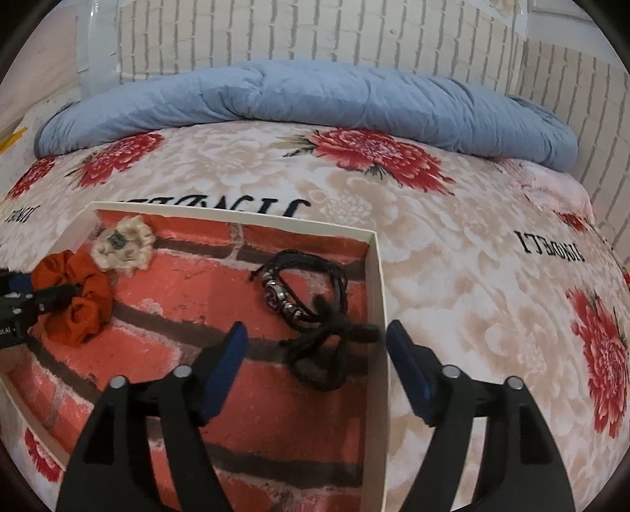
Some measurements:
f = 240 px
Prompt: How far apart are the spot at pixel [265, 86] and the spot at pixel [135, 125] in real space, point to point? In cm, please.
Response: 36.3 centimetres

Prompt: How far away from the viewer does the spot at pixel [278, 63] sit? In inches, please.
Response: 19.2 inches

